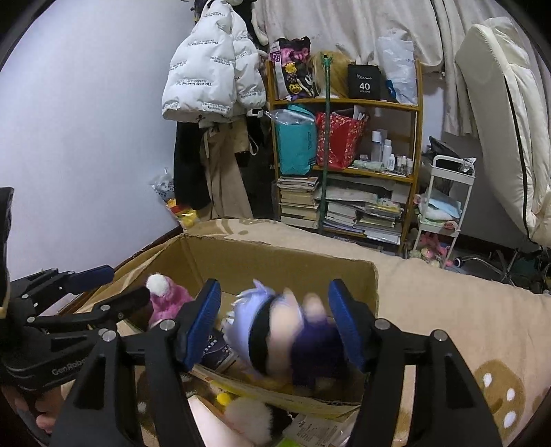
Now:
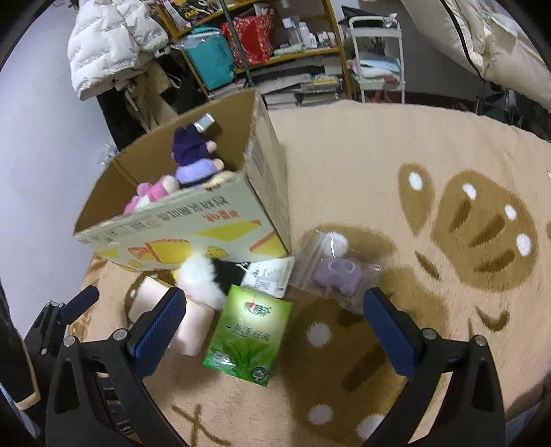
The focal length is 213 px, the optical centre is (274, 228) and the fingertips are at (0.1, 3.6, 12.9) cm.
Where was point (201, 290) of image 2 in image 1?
[256, 433]
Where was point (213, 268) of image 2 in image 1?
[272, 417]
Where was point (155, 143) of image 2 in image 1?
[240, 252]
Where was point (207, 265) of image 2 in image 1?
[267, 413]
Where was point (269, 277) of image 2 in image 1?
[312, 432]
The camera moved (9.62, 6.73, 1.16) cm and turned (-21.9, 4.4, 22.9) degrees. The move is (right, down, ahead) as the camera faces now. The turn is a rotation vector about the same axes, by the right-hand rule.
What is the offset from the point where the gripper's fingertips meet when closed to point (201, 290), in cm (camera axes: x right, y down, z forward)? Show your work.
Match in image 1: (256, 433)
Lens distortion: too large to triangulate
Depth by eye: about 17.4 cm
Right of the camera: about -6.4 cm
Down from the camera: about 5.5 cm
Offset = (right, down, depth) - fingertips = (-6.4, 5.5, 17.4) - (0.1, 3.6, 12.9) = (-6.5, 1.9, 4.5) cm
Between the fingers? no
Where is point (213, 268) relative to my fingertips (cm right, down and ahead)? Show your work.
Match in image 1: (272, 417)
Lens distortion: too large to triangulate
Depth by eye: about 18.2 cm
Right of the camera: about -5.4 cm
Down from the camera: about 3.5 cm
Offset = (right, down, depth) - fingertips = (-5.4, 3.5, 18.2) - (0.1, 3.6, 12.9) = (-5.5, -0.1, 5.3) cm
Between the fingers? no
